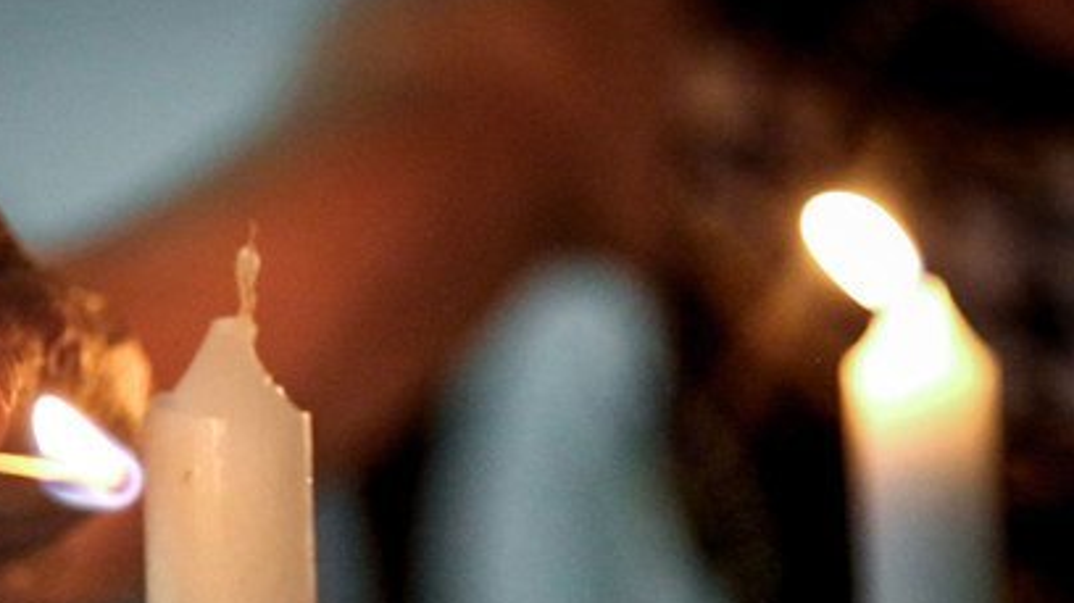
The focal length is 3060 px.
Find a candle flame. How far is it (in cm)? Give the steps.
Position in the image: (862, 248)
Endpoints: (812, 198), (912, 290)
Size in the image = sqrt((912 - 812)**2 + (290 - 198)**2) = 136 px
True size ~ 2.0 cm
Distance from the camera = focal length * true size / size in the image = 3060 * 2.0 / 136 = 45.0 cm
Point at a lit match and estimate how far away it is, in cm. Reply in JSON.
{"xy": [64, 459], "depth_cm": 38.6}
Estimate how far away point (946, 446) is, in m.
0.419
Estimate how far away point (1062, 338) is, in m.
0.669
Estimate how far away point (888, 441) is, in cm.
42.2
